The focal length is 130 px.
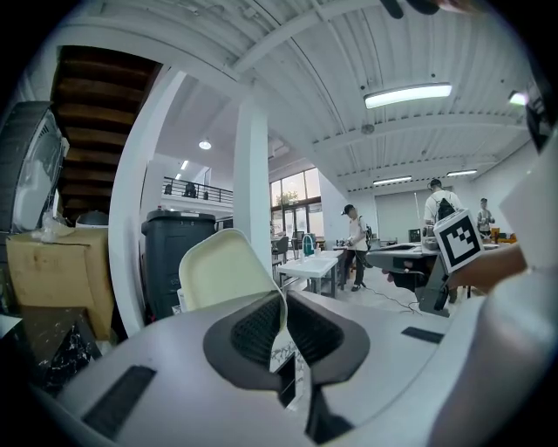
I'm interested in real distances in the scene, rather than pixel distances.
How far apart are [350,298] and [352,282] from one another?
2.638 ft

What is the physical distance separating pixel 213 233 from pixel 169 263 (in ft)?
1.39

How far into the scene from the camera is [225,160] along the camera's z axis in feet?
18.84

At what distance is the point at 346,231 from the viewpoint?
505.9 centimetres

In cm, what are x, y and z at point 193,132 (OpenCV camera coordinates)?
(-313.4, -331.1, 364.8)

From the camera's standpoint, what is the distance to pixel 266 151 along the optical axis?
44.76 inches

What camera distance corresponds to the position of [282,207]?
21.562 feet

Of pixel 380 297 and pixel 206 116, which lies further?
pixel 206 116

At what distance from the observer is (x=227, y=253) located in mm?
122

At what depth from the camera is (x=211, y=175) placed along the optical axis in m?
5.52

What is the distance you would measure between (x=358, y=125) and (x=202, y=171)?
6.47 meters

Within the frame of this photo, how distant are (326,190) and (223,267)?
19.557 ft

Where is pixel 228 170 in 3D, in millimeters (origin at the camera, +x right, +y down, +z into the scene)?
(-2592, -2702, 6113)

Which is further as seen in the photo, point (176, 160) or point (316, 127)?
point (176, 160)

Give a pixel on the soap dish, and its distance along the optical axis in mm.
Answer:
[223, 270], 118 mm

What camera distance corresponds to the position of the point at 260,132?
3.573 ft

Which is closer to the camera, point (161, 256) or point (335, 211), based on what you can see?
point (161, 256)

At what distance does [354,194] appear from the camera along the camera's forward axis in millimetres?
4990
